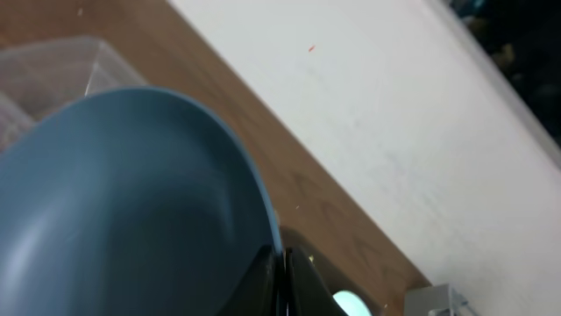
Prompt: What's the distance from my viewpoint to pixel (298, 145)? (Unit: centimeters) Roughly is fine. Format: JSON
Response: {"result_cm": 67}

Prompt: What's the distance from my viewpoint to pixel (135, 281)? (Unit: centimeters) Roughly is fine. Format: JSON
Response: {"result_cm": 14}

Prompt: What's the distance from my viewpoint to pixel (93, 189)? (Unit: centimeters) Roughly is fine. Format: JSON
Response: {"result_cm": 15}

